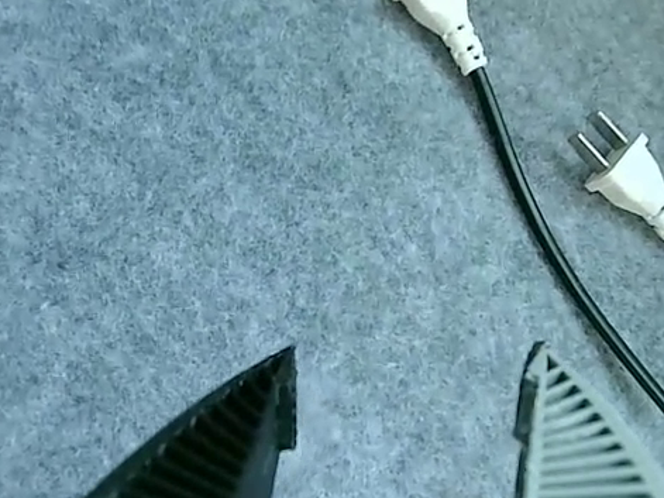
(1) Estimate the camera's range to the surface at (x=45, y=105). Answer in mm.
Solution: 190 mm, roughly.
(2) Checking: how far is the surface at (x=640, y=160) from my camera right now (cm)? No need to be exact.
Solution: Around 21 cm.
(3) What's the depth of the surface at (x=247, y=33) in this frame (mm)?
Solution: I'd estimate 205 mm.
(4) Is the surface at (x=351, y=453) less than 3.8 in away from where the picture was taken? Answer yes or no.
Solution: no
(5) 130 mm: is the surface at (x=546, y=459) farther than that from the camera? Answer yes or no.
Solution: no
